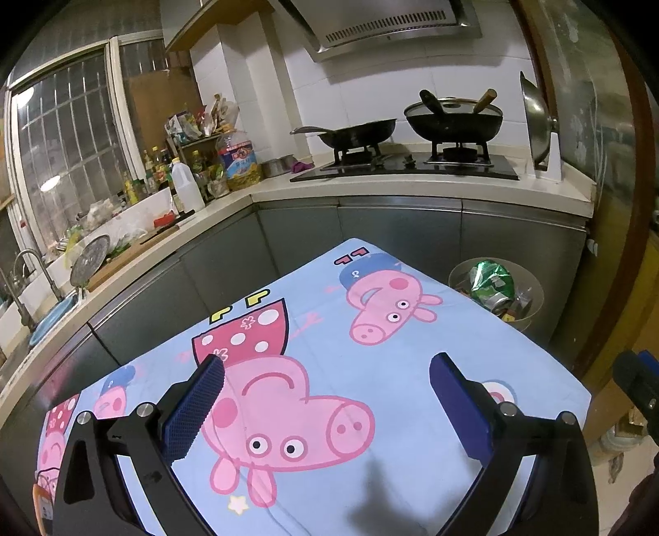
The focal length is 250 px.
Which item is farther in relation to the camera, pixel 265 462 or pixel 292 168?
pixel 292 168

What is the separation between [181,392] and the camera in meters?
0.074

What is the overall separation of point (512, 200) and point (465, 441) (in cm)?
59.6

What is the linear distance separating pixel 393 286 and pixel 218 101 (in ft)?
4.309

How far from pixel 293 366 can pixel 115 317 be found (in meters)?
0.609

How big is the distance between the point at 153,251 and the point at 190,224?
0.176 m

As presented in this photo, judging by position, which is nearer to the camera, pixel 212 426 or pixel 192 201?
pixel 212 426

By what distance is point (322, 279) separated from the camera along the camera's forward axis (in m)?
0.509

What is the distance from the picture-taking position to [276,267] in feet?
3.643

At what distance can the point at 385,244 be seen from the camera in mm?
747

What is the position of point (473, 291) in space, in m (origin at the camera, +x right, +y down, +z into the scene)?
(0.279, 0.015, 0.418)

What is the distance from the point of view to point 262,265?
1.039 m

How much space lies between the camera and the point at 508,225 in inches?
19.47

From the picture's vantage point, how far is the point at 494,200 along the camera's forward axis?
0.476m

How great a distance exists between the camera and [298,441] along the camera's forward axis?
0.847 ft

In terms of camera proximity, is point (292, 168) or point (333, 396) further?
point (292, 168)

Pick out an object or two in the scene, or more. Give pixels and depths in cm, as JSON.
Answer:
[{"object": "cartoon-pig cloth", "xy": [371, 371], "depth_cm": 32.0}]

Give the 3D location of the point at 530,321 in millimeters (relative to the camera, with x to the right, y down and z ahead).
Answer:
(369, 69, 341)
